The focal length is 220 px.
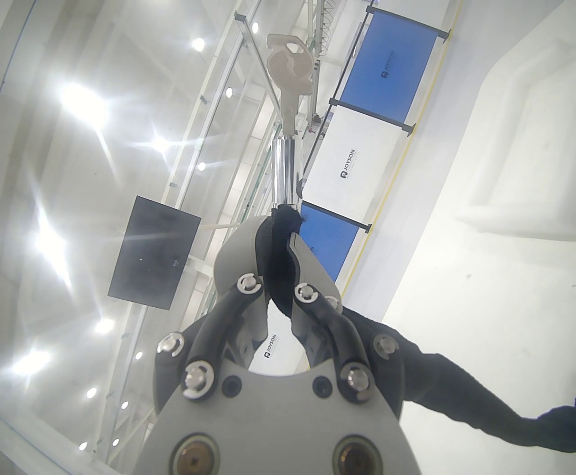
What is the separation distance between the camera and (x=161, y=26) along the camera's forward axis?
318.3 centimetres

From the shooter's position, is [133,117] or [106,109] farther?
[133,117]

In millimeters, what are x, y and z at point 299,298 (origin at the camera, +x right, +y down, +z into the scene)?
(9, 25, 89)

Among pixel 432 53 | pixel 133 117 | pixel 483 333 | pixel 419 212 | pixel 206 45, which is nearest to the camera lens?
pixel 483 333

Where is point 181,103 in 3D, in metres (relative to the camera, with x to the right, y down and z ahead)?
(-1.833, -2.518, 3.917)

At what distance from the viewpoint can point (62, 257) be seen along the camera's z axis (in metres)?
3.17

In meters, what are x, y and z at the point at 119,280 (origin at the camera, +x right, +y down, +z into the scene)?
(-2.227, 0.608, 2.907)

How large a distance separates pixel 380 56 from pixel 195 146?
3.41 m

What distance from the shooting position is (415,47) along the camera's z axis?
2714mm

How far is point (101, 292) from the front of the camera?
3.72m

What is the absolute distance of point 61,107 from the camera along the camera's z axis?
279.0 cm

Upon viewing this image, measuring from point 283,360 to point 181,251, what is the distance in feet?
7.61

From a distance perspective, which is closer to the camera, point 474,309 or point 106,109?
point 474,309

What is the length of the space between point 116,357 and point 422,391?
5604 millimetres

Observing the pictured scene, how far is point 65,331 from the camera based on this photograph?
3354 millimetres

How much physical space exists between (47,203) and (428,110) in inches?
213.69

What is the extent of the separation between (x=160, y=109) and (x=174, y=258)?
2.68 m

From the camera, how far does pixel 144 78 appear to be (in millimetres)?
3349

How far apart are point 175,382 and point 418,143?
3.28 m

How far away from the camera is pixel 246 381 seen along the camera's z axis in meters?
0.06

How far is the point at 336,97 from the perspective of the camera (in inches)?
125.55

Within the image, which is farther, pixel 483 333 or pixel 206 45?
pixel 206 45

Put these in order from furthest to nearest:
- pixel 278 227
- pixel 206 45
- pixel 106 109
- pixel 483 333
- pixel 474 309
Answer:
pixel 206 45 → pixel 106 109 → pixel 474 309 → pixel 483 333 → pixel 278 227
